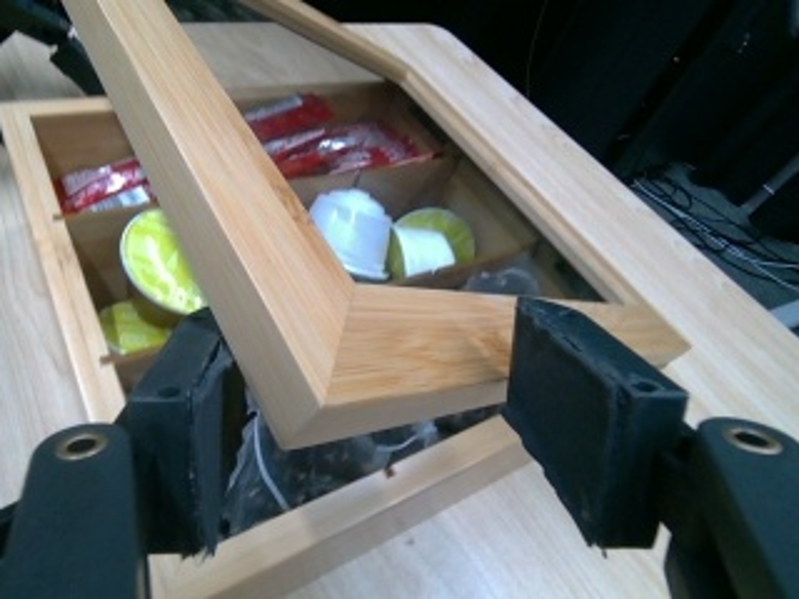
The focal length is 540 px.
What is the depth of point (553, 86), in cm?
153.6
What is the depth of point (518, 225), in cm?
28.2
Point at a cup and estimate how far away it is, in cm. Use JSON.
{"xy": [348, 215], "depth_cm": 25.0}
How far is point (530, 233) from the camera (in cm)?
27.7
